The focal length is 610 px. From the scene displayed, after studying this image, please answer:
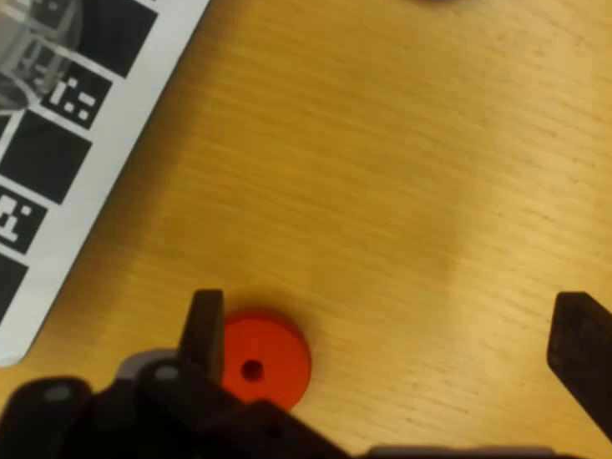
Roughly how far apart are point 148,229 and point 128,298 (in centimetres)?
2.4

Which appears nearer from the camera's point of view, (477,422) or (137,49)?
(137,49)

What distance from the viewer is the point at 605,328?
138 millimetres

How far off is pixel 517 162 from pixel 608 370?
79 mm

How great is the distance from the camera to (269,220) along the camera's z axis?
0.635 feet

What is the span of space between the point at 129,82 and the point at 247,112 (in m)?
0.037

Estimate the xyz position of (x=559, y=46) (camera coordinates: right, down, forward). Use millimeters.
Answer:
(77, -56, 190)

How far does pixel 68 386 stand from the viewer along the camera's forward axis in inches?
4.19

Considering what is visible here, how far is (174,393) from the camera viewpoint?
0.353 feet

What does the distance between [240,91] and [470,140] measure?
0.073 metres

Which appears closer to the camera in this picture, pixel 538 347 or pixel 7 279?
pixel 7 279

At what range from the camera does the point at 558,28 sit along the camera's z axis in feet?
0.620

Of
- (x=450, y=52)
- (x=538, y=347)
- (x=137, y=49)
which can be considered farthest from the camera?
(x=538, y=347)

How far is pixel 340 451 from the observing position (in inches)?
3.49

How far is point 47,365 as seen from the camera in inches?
7.77

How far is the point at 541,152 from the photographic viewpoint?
0.196m

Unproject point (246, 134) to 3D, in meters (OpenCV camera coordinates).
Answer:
(-0.018, -0.029, 0.188)
